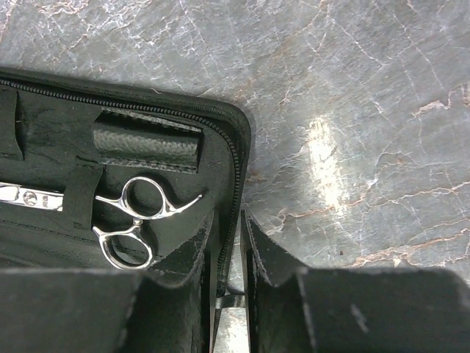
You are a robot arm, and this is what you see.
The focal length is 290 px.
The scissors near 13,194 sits 12.4 cm from the gripper's fingertips.
